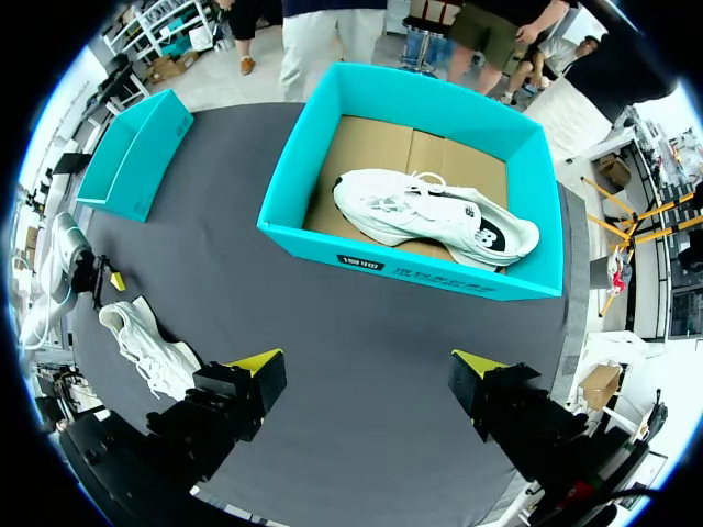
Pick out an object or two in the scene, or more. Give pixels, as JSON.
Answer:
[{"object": "box", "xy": [395, 265]}]

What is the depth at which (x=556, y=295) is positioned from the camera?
0.218 meters

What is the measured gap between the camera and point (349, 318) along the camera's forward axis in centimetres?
33.8

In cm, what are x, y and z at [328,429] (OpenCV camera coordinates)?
(-6.6, 26.4, 31.1)

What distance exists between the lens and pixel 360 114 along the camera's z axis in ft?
1.224

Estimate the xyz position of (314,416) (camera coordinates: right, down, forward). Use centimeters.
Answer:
(-8.8, 23.8, 31.3)

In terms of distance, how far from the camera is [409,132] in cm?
38.1

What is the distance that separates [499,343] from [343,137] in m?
0.463

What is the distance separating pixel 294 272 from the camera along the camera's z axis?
342mm

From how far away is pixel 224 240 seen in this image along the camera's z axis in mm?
342

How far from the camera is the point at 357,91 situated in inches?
12.28

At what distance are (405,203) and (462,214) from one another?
0.237ft

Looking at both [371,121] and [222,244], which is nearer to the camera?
[222,244]

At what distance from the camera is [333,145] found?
1.216ft

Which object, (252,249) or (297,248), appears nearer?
(297,248)

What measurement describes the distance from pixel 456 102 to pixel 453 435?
1.890 feet

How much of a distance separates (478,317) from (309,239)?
29.4cm
